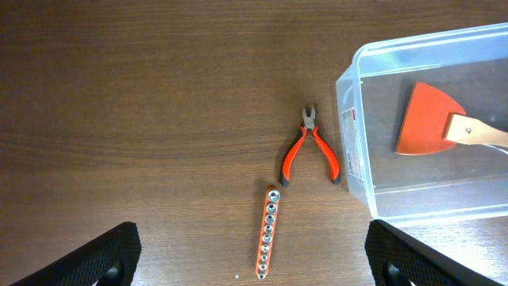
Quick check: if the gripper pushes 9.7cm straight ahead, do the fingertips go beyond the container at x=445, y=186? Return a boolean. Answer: false
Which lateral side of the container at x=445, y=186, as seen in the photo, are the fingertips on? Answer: left
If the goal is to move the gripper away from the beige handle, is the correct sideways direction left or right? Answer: left
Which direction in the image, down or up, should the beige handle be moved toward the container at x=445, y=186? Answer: down
